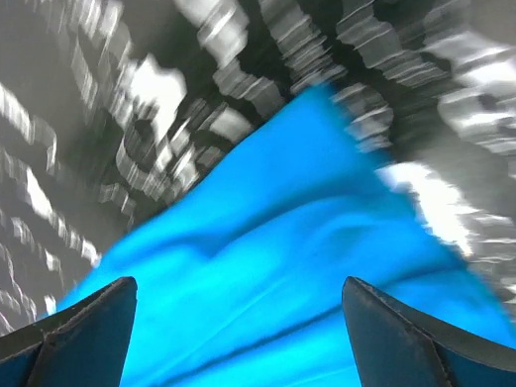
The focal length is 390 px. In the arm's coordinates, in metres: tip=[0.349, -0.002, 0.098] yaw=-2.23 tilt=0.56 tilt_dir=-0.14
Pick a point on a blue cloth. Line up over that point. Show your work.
Blue cloth: pixel (240, 378)
Going straight down, the gripper lands at: (283, 215)
Gap right in the picture: about -0.029 m
Gap up in the picture: about -0.130 m
Picture right, in the arm's axes = (cos(yaw), sin(yaw)) = (cos(-2.23), sin(-2.23)) = (-0.612, -0.790)
Picture up, in the arm's axes = (-sin(yaw), cos(yaw)) = (0.790, -0.612)
Move = gap right * picture right + gap up * picture up = -0.029 * (-0.612, -0.790) + (-0.130) * (0.790, -0.612) = (-0.085, 0.102) m
Goal = tip + move = (0.349, -0.002) + (-0.085, 0.102) = (0.264, 0.100) m
Distance to move = sqrt((-0.085)^2 + 0.102^2) = 0.133 m
Lined up to begin with (within 0.02 m)? 0.133 >= 0.02, so no
